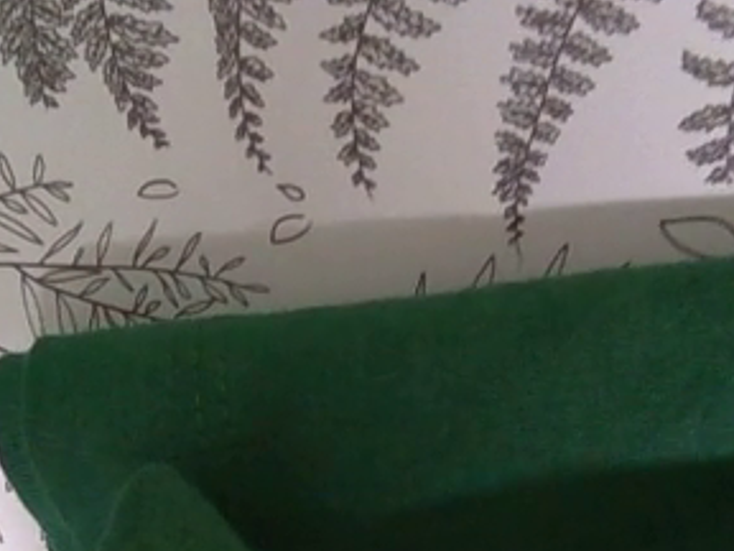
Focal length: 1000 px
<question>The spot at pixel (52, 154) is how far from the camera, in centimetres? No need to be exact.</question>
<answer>12 cm.</answer>
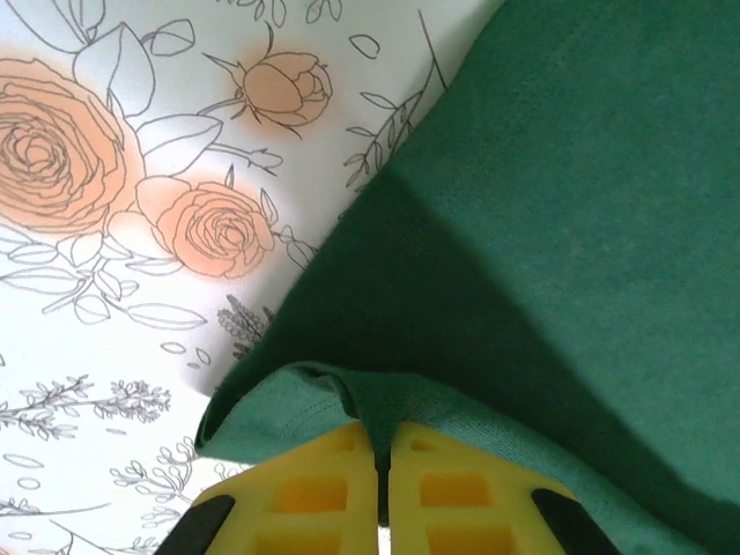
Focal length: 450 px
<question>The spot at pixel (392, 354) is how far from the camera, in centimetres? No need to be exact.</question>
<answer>14 cm.</answer>
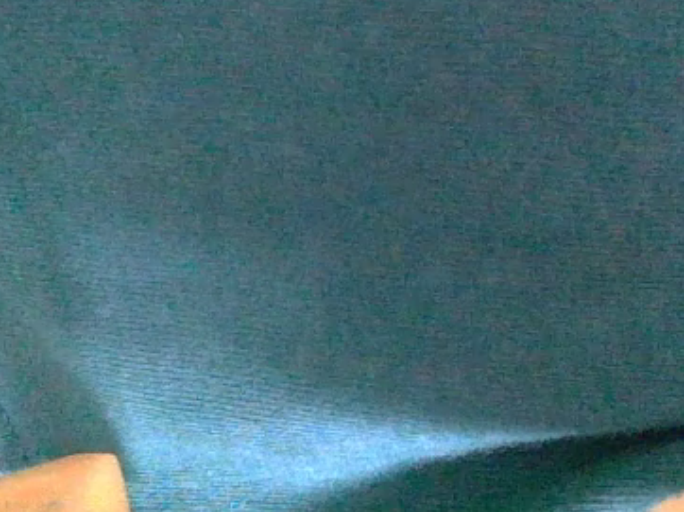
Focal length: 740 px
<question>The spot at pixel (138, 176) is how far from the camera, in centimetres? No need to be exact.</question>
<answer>8 cm.</answer>
